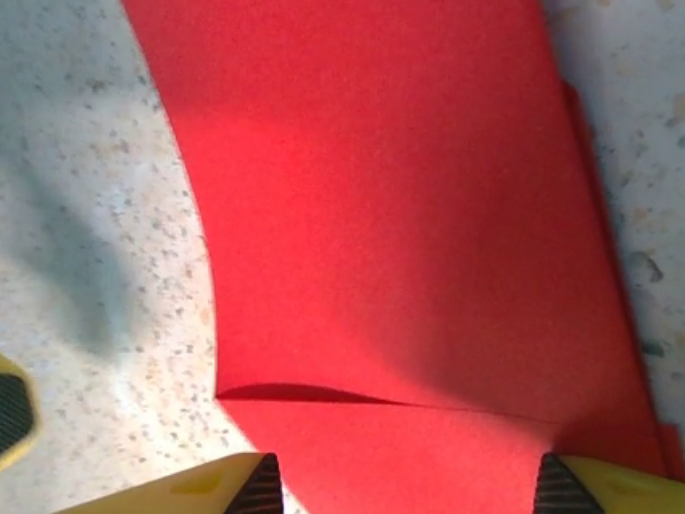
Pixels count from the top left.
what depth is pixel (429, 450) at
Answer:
Around 0.107 metres
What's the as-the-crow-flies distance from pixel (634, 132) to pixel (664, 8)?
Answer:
Around 0.014 metres
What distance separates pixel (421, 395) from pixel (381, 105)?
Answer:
Around 0.048 metres
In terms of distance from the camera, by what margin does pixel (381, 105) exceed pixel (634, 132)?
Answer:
Around 0.024 metres
